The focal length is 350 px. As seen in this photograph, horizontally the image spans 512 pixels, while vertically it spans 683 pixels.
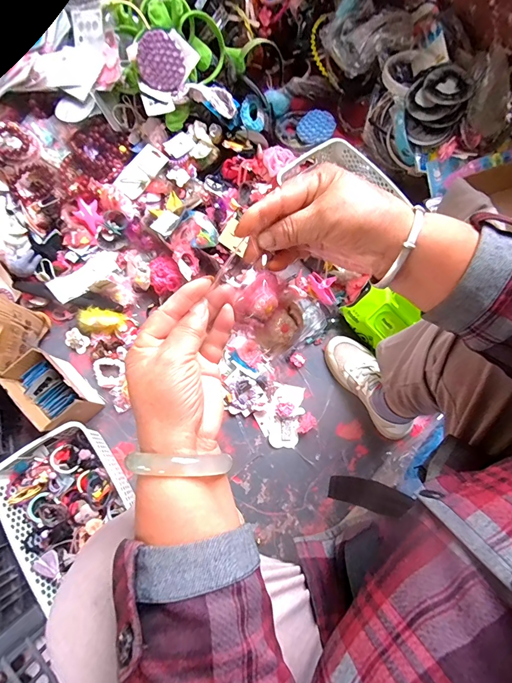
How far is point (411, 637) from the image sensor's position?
189mm

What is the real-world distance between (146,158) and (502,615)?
3.096 ft

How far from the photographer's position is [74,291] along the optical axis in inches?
30.97

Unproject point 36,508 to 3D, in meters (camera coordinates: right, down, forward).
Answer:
(-0.410, 0.313, 0.654)

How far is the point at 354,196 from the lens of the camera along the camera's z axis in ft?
0.808

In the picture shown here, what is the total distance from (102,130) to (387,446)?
0.964m

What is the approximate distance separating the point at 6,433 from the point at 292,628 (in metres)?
0.684

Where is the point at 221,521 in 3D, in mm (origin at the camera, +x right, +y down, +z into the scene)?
(-23, 121, 236)

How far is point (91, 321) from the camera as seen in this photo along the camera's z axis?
2.489 feet

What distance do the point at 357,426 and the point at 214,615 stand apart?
1.986 ft

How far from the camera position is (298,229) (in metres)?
0.255

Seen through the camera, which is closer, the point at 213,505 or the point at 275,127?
the point at 213,505

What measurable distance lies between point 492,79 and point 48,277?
3.337ft

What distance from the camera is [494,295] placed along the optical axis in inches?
9.71

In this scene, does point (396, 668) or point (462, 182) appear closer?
point (396, 668)

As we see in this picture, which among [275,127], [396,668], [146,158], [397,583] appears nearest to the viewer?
[396,668]

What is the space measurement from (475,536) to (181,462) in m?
0.187

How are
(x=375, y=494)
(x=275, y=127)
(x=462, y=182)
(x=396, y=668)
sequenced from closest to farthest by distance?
(x=396, y=668) < (x=375, y=494) < (x=462, y=182) < (x=275, y=127)

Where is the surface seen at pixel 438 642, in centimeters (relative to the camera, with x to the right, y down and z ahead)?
(9.4, 15.5, 18.0)

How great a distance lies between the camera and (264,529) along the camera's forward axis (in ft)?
2.311

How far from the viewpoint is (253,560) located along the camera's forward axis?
9.59 inches

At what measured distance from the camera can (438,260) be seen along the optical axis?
249 mm

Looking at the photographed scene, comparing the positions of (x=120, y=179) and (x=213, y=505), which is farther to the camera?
(x=120, y=179)
